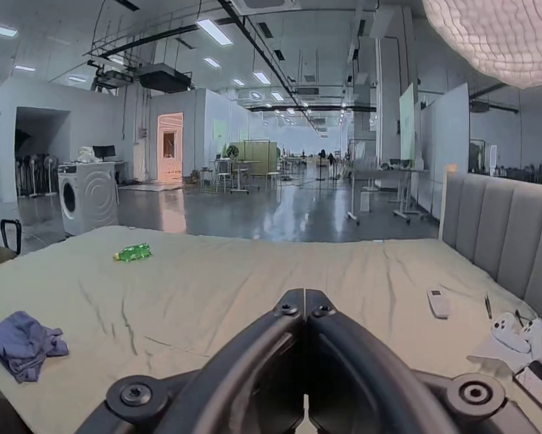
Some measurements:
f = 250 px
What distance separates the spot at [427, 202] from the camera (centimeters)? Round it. approximately 339 cm
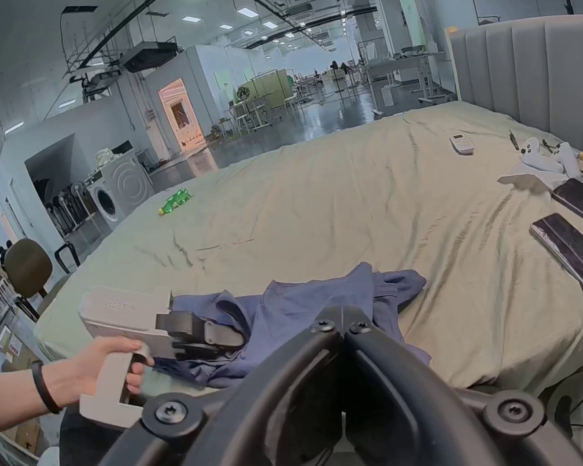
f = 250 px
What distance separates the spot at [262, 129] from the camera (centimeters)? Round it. approximately 551 cm
